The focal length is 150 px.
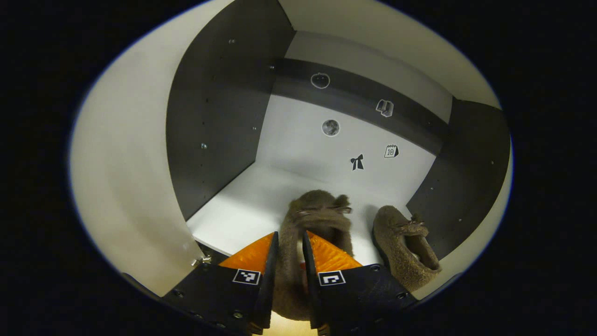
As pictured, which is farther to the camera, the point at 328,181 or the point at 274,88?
the point at 328,181

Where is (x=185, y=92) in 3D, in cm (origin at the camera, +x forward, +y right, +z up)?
(9.5, -10.8, 8.5)

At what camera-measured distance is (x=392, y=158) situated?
349 millimetres

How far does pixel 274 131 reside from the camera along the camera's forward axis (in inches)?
14.49

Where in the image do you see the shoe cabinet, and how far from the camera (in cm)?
[219,112], 17.1 cm

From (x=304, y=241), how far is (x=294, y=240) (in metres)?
0.01

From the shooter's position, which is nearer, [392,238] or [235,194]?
[392,238]

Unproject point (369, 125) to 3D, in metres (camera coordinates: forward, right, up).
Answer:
(0.317, 0.175, 0.122)

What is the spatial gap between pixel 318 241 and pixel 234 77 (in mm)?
251

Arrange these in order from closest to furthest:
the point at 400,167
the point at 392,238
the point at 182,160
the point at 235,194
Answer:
the point at 182,160, the point at 392,238, the point at 235,194, the point at 400,167

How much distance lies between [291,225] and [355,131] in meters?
0.29

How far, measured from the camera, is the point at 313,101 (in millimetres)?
311

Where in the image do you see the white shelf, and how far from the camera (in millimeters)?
(242, 210), 242 millimeters

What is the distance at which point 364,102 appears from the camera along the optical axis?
0.951ft

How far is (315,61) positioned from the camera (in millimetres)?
254

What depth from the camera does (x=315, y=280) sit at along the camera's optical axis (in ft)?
0.20

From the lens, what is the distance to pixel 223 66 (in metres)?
0.12

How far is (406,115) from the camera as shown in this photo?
279 mm

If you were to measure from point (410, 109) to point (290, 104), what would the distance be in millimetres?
308
